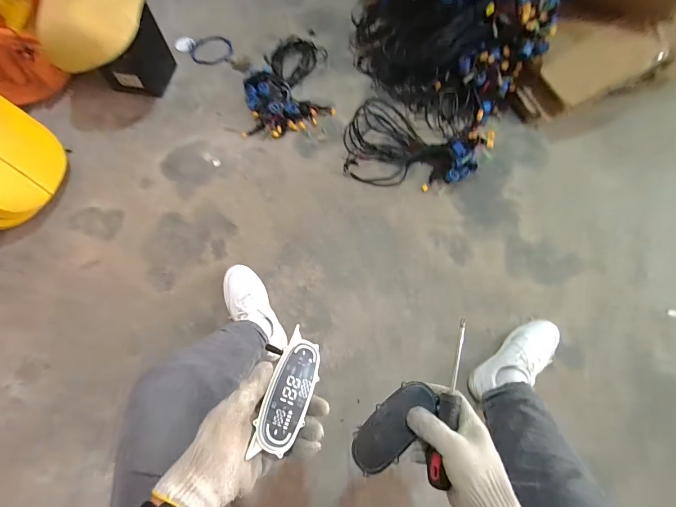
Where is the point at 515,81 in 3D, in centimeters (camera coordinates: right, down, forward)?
(52.7, -51.0, 101.2)

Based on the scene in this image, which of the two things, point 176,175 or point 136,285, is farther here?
point 176,175

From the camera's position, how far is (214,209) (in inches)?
39.78

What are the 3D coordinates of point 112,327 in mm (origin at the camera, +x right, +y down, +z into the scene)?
(-583, 191, 882)

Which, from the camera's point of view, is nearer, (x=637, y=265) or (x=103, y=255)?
(x=637, y=265)

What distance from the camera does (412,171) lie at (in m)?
1.02

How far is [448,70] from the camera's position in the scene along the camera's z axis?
0.99m

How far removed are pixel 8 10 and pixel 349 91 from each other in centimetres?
105.8

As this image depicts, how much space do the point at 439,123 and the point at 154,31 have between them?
94.3cm

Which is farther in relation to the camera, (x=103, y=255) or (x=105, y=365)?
(x=103, y=255)

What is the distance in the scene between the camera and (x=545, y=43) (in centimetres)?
91.2

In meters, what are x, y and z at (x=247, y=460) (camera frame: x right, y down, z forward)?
(-0.096, 0.218, 0.359)

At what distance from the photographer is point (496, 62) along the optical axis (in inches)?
37.67

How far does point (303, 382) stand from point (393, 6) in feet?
3.66

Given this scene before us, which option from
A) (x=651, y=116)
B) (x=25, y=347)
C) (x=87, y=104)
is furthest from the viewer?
(x=87, y=104)

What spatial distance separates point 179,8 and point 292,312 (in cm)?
127.5

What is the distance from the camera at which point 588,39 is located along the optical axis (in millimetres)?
897

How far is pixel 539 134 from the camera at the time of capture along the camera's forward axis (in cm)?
103.2

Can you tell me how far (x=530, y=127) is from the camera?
1061 millimetres

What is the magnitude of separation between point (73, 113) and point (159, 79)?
311 mm

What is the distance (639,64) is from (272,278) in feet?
3.58

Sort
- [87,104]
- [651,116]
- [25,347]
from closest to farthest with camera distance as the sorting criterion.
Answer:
[25,347]
[651,116]
[87,104]

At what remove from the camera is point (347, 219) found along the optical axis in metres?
0.95
